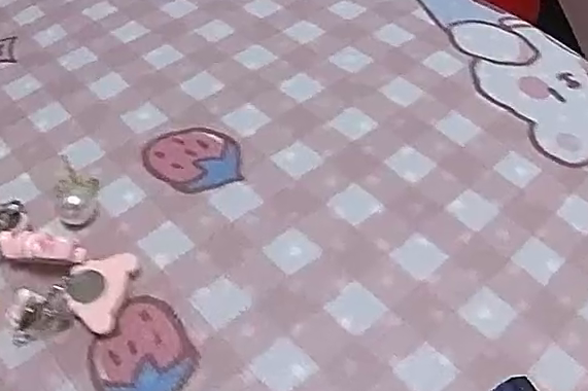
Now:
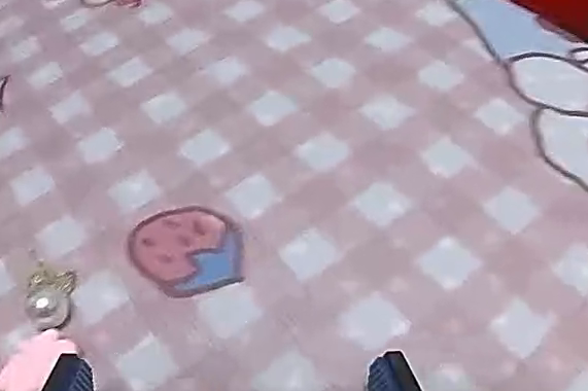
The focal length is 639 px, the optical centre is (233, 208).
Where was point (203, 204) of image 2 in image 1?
[204, 126]
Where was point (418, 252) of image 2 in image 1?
[385, 157]
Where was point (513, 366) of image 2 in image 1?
[469, 236]
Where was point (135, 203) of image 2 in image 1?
[145, 126]
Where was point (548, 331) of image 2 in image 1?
[495, 212]
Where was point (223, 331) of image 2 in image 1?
[232, 216]
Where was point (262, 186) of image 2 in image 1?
[253, 113]
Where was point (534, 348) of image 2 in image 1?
[486, 223]
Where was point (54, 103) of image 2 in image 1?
[61, 55]
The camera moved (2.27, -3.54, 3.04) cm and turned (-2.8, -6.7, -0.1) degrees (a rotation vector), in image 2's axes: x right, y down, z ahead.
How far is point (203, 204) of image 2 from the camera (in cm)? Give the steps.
In image 1: (204, 126)
Lens distortion: small
Without the rotation = (204, 126) rotated by (2.8, 6.7, 0.1) degrees = (279, 94)
Shift in y = 94 - 204 = -110 px
Pixels from centre = 94 - 208 = -114 px
Depth = (focal length * move down - pixels from centre * move ahead) / shift = (639 * (-3.54) - (-114) * 3.04) / (-110) = (-2262.06 - (-346.56)) / (-110) = -1915.5 / (-110) = 17.4 cm
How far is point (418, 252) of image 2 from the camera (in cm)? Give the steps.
In image 1: (385, 157)
Lens distortion: too large to triangulate
Estimated depth: about 15.2 cm
